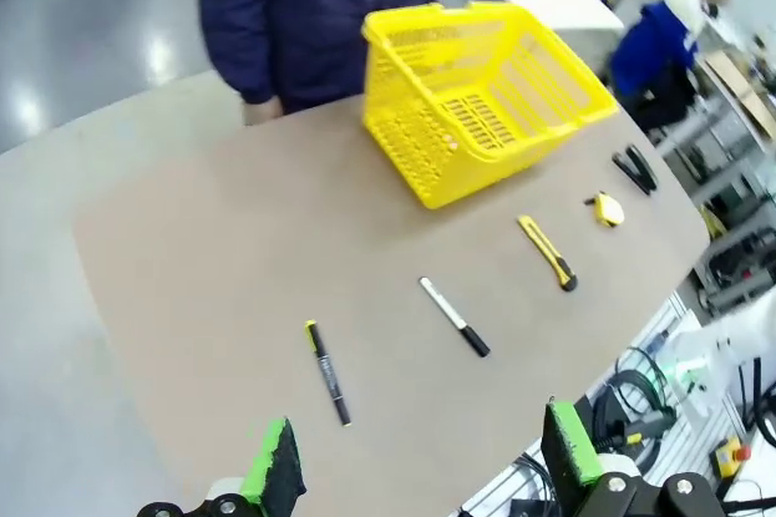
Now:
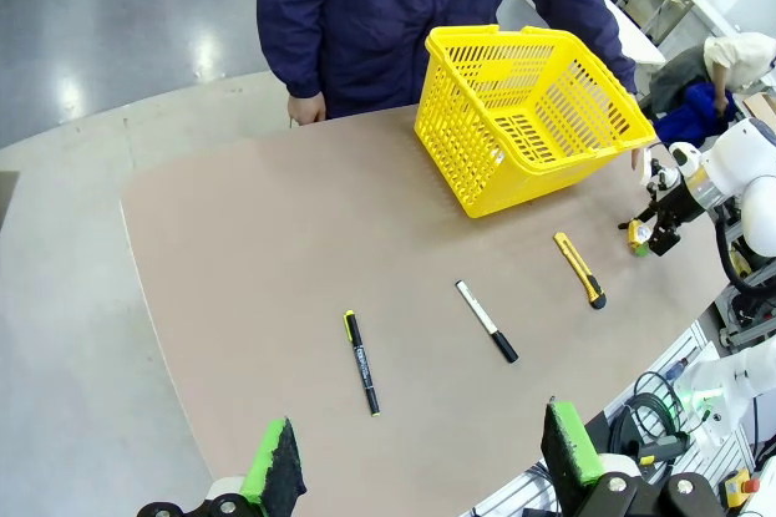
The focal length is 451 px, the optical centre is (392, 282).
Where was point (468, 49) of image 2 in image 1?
[411, 32]
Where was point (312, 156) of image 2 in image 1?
[258, 160]
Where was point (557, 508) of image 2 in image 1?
[546, 498]
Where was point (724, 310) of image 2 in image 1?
[701, 273]
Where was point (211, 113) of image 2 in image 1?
[165, 119]
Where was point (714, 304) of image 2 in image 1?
[692, 271]
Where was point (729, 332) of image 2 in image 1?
[708, 293]
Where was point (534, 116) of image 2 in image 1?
[489, 95]
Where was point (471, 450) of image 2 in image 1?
[448, 451]
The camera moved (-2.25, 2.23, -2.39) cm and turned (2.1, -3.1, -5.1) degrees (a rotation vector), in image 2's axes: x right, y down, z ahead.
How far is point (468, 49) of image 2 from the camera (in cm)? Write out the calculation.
Same point in image 1: (411, 32)
Lens distortion: too large to triangulate
Depth ≈ 61.2 cm
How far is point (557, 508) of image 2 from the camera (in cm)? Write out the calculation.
Same point in image 1: (546, 498)
Lens distortion: too large to triangulate
Depth ≈ 68.1 cm
